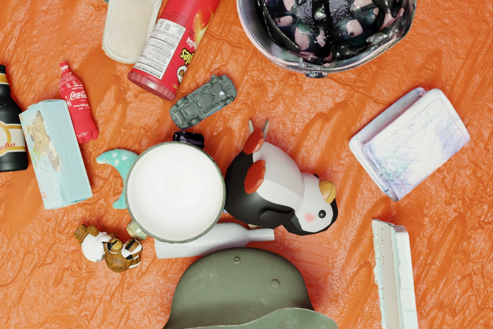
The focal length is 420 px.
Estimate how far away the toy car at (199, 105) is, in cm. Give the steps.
Edges: (174, 123), (232, 81)
Physical size ~ 12.0 cm
Apparent size = sqrt((232 - 174)**2 + (123 - 81)**2) = 72 px
Depth = focal length * physical size / apparent size = 420 * 12.0 / 72 = 70.0 cm
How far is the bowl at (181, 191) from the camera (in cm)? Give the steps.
Edges: (124, 194), (226, 194)
Physical size ~ 15.9 cm
Apparent size = 226 - 124 = 102 px
Depth = focal length * physical size / apparent size = 420 * 15.9 / 102 = 65.5 cm
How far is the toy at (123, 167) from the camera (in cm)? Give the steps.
Edges: (117, 148), (117, 208)
Physical size ~ 10.3 cm
Apparent size = 208 - 148 = 60 px
Depth = focal length * physical size / apparent size = 420 * 10.3 / 60 = 72.1 cm
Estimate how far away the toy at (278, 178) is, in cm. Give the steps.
Edges: (234, 158), (328, 228)
Physical size ~ 18.8 cm
Apparent size = sqrt((328 - 234)**2 + (228 - 158)**2) = 117 px
Depth = focal length * physical size / apparent size = 420 * 18.8 / 117 = 67.5 cm
